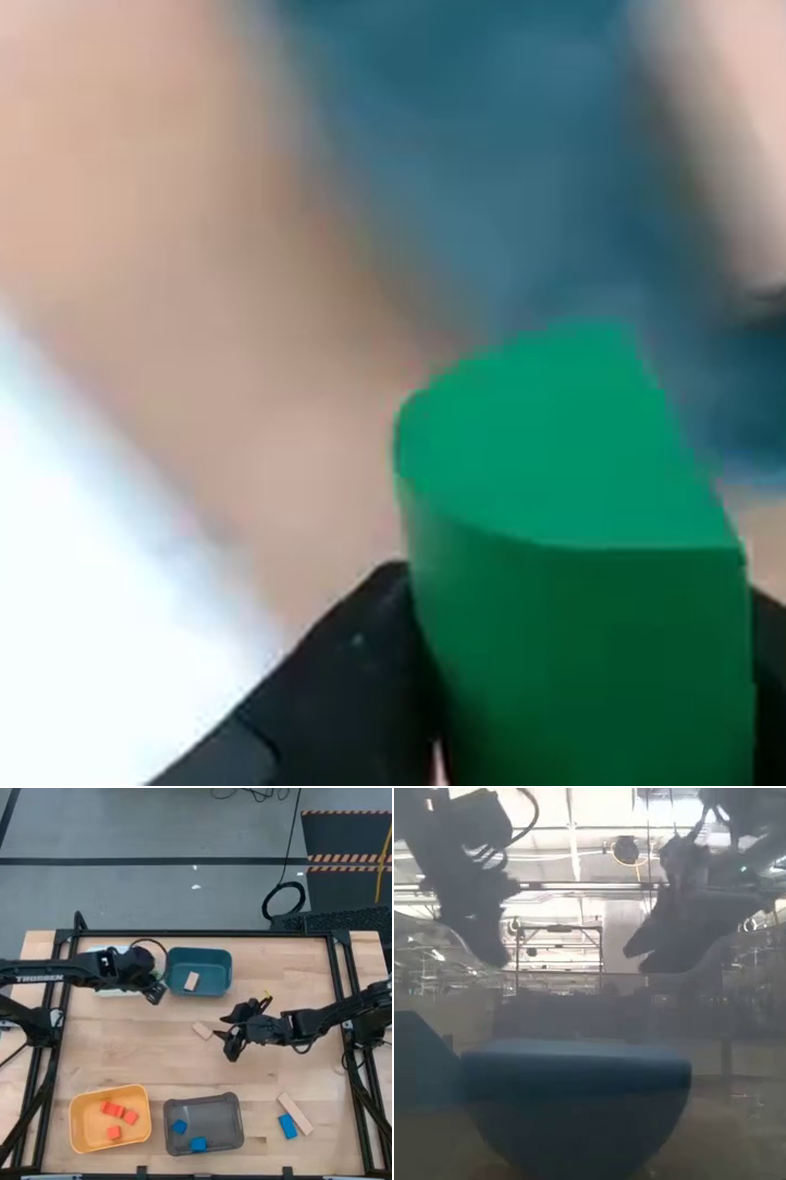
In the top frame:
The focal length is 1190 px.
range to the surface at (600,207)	9.5 inches
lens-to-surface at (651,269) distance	9.4 inches
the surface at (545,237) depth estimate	9.4 inches
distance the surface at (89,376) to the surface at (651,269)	4.4 inches
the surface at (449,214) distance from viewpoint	9.4 inches
